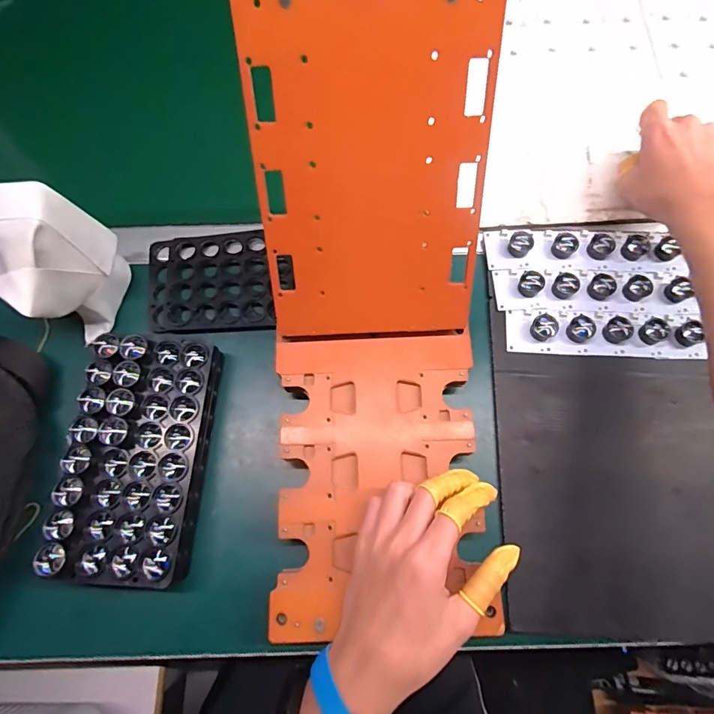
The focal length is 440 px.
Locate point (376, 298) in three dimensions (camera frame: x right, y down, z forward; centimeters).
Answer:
(1.6, -4.8, 36.0)

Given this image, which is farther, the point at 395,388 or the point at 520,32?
the point at 520,32

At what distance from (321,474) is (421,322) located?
149 mm

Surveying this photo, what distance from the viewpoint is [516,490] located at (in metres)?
0.380

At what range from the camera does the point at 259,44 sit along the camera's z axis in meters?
0.267

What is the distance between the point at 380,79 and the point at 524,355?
260 millimetres

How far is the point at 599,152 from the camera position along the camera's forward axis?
48.4cm

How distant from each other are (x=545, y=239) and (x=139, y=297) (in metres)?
0.408

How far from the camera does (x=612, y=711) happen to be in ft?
2.524

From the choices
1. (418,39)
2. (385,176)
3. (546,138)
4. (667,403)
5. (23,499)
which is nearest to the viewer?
(418,39)

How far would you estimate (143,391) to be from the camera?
14.47 inches

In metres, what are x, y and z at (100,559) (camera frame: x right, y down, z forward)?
(-0.191, 0.151, 0.331)

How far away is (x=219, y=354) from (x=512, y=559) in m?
0.289

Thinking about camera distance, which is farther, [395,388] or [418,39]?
[395,388]

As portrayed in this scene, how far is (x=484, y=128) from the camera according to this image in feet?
0.976

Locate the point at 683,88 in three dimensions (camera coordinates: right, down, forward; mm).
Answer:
(371, -306, 504)

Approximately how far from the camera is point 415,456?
360mm

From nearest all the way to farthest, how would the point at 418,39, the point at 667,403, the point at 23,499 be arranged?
the point at 418,39
the point at 23,499
the point at 667,403

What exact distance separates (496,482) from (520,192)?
297mm

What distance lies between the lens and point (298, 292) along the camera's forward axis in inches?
14.00

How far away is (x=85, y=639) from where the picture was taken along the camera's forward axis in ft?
1.148

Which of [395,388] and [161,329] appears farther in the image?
[161,329]

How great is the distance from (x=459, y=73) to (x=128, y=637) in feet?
1.549
